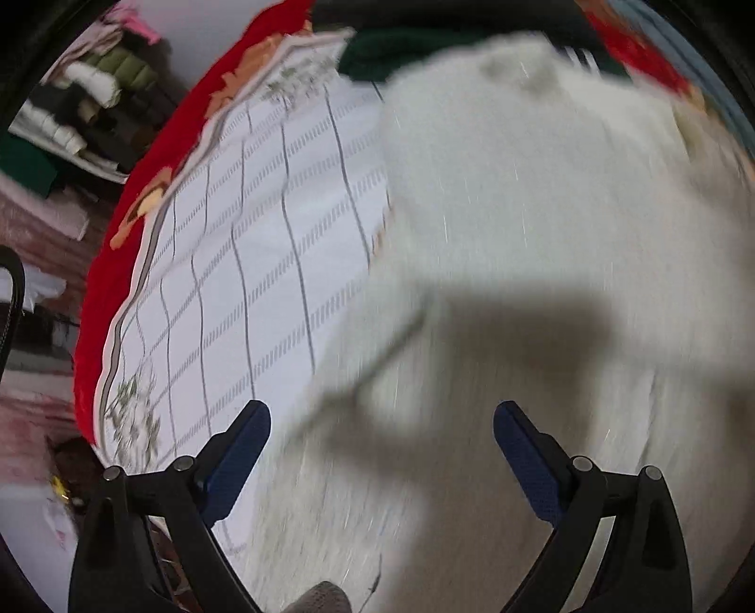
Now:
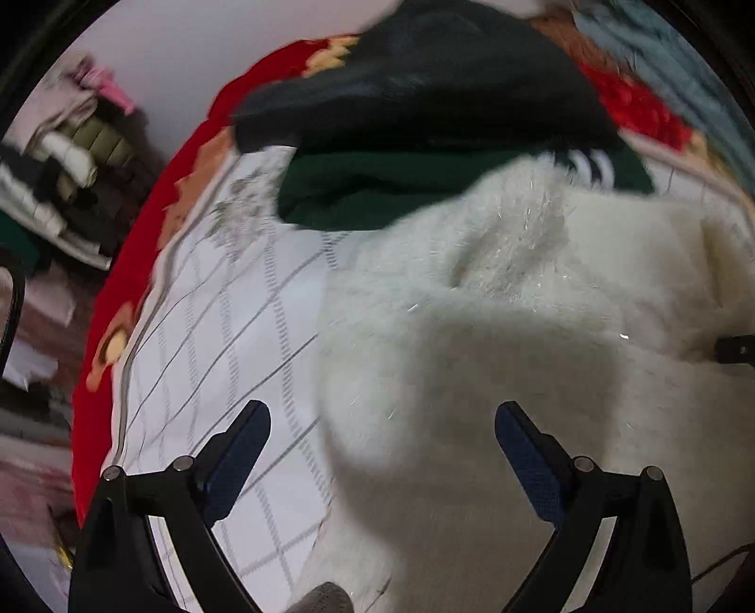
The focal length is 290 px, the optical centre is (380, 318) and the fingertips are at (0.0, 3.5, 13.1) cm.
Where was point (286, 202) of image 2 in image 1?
[351, 61]
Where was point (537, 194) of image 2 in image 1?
[535, 56]
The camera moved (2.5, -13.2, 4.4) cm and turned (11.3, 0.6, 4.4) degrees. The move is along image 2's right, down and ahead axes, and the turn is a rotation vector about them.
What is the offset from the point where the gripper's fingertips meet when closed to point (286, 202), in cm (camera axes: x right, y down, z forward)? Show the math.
In image 1: (351, 61)
Lens distortion: too large to triangulate
Depth ≈ 23.8 cm
Right of the camera ≈ -8.6 cm
Down from the camera ≈ -10.4 cm
Offset = (right, down, depth) - fingertips = (-8.6, -10.4, 23.8) - (0.0, 3.5, 13.1) = (-8.6, -13.9, 10.7) cm
Between the fingers? no
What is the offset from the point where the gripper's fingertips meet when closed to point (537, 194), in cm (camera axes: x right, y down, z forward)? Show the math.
In image 1: (535, 56)
Lens distortion: too large to triangulate
Depth ≈ 14.6 cm
Right of the camera ≈ 9.6 cm
Down from the camera ≈ -7.6 cm
Offset = (right, down, depth) - fingertips = (9.6, -7.6, 14.6) - (0.0, 3.5, 13.1) = (9.6, -11.1, 1.5) cm
Between the fingers? no
